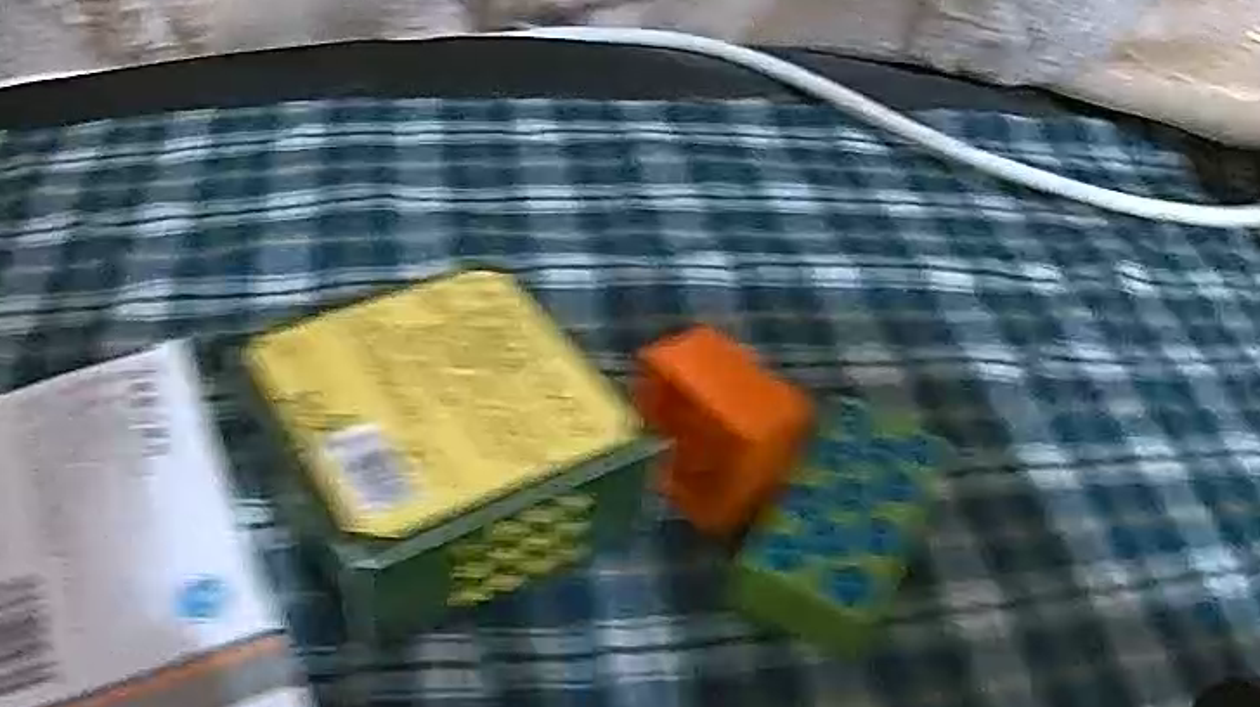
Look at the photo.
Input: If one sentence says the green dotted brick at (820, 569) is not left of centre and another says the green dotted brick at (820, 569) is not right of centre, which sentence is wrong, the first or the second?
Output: the second
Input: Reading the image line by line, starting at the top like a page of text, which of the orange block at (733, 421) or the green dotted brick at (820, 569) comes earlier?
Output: the orange block
